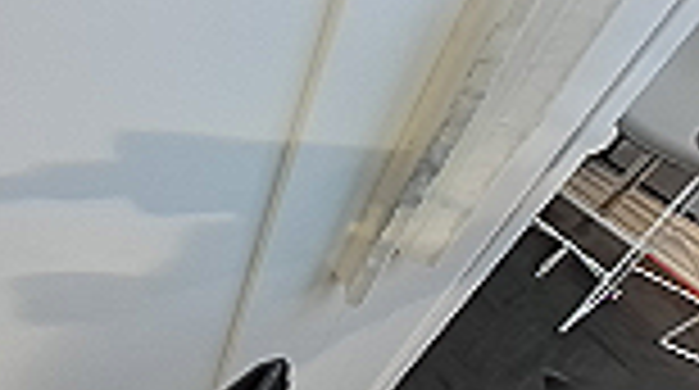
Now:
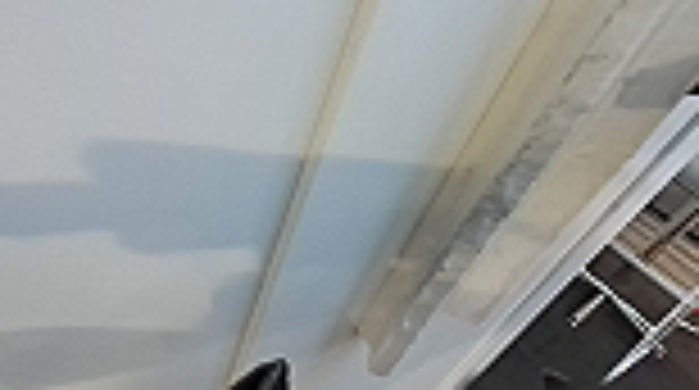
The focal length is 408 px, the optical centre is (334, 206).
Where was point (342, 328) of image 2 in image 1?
[321, 278]
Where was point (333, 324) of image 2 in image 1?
[313, 275]
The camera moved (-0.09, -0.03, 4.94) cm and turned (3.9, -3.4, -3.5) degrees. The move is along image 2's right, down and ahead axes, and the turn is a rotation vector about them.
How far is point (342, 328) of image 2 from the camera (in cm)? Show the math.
Match in image 1: (321, 278)
Lens distortion: small
Corrected for the turn = (321, 278) rotated by (-3.9, 3.4, 3.5) degrees = (340, 307)
Parallax in y = 307 - 328 = -21 px
Pixels from centre = 307 - 206 = 101 px
Depth = (focal length × move down - pixels from centre × move ahead) / parallax = (408 × (-0.03) - 101 × 4.94) / (-21) = (-12.24 - 498.94) / (-21) = -511.18 / (-21) = 24.3 cm
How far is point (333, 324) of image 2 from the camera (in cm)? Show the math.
Match in image 1: (313, 275)
Lens distortion: small
Corrected for the turn = (313, 275) rotated by (-3.9, 3.4, 3.5) degrees = (332, 303)
Parallax in y = 303 - 324 = -21 px
Pixels from centre = 303 - 206 = 97 px
Depth = (focal length × move down - pixels from centre × move ahead) / parallax = (408 × (-0.03) - 97 × 4.94) / (-21) = (-12.24 - 479.18) / (-21) = -491.42 / (-21) = 23.4 cm
